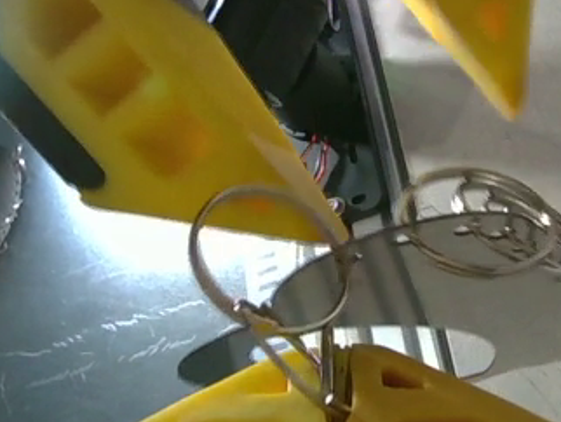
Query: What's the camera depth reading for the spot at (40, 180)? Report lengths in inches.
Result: 26.1
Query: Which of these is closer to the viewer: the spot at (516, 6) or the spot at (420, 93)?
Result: spot at (516, 6)
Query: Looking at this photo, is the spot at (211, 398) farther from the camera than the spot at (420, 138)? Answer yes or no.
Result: no
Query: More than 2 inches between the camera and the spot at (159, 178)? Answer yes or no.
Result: yes
